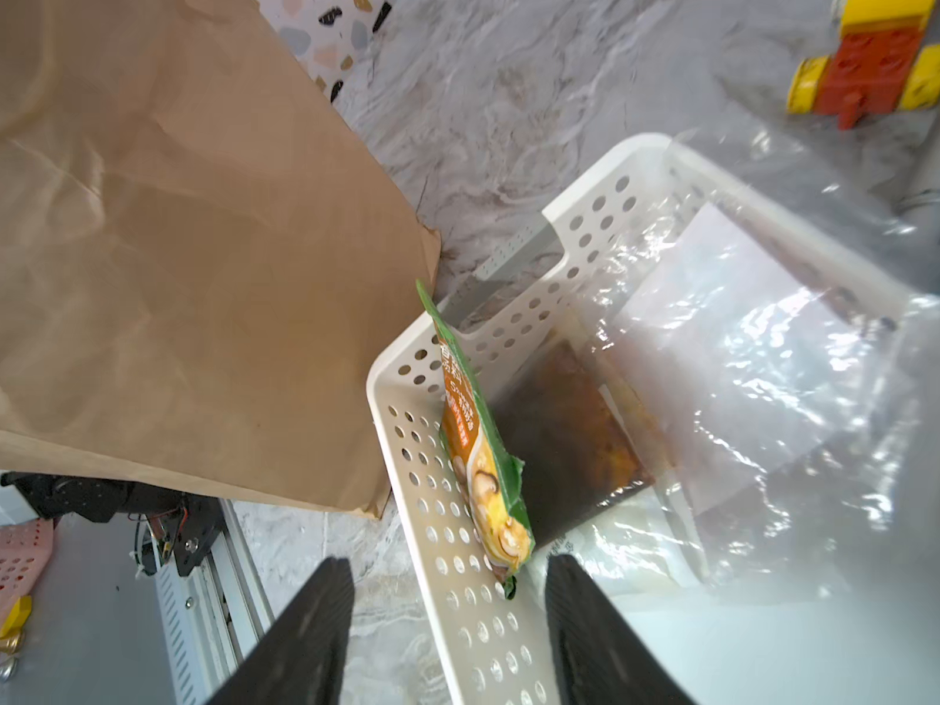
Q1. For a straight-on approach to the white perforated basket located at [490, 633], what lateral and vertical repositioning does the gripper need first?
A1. Right by 1.9 centimeters and down by 11.2 centimeters

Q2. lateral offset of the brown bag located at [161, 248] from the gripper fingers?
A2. Left by 11.9 centimeters

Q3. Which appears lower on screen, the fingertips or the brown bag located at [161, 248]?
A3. The fingertips

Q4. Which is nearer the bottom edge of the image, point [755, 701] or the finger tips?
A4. Point [755, 701]

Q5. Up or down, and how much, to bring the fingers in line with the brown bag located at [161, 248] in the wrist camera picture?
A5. Up by 5.1 centimeters

